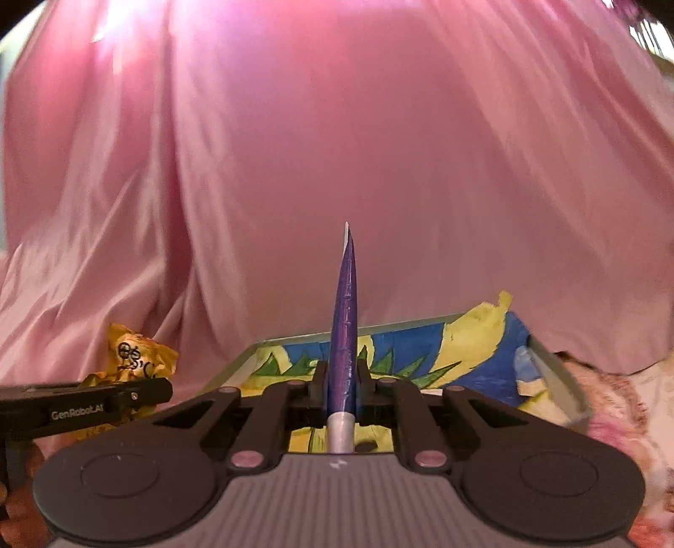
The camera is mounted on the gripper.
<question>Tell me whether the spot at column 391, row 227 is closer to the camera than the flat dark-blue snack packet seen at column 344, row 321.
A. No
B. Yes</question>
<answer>A</answer>
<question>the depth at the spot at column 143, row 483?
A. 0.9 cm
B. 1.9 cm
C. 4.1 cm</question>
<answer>C</answer>
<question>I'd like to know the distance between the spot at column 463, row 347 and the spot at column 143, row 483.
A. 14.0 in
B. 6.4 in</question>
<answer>A</answer>
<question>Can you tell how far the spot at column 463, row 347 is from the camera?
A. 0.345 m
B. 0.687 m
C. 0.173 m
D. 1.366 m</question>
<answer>A</answer>
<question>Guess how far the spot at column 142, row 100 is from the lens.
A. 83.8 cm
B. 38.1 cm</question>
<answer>B</answer>
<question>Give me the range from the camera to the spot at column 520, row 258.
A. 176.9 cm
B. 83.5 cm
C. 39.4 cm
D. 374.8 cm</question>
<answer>C</answer>
